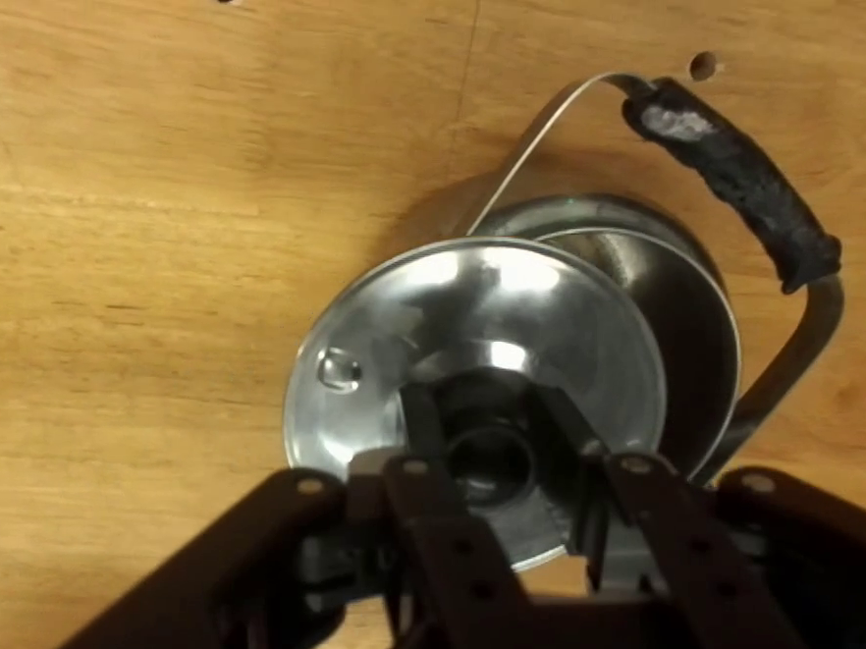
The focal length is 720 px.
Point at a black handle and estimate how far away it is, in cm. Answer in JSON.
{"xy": [672, 119], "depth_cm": 18.2}
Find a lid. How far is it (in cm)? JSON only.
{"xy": [475, 302], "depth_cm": 16.6}
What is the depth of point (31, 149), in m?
0.234
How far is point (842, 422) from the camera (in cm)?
29.2
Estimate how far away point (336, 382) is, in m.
0.174
